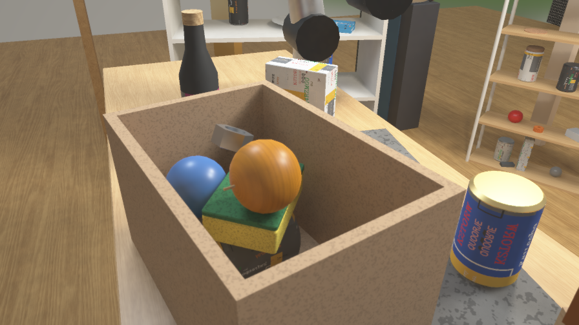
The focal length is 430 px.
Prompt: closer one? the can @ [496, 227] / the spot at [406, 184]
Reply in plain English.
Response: Between the spot at [406, 184] and the can @ [496, 227], the nearer to the camera turns out to be the spot at [406, 184].

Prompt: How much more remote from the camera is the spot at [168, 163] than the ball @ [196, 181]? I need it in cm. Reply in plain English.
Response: The range offset of the spot at [168, 163] beyond the ball @ [196, 181] is 7.8 centimetres.

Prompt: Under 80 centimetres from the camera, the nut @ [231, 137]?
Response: yes

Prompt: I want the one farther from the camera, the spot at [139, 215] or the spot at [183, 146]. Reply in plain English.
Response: Out of the spot at [139, 215] and the spot at [183, 146], the one further from the camera is the spot at [183, 146].

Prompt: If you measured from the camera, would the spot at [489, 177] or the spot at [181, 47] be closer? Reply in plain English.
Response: Between the spot at [181, 47] and the spot at [489, 177], the nearer to the camera turns out to be the spot at [489, 177].

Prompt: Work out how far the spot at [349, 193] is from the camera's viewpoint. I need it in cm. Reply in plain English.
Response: Along the camera's viewing axis, the spot at [349, 193] is 44.0 centimetres out.

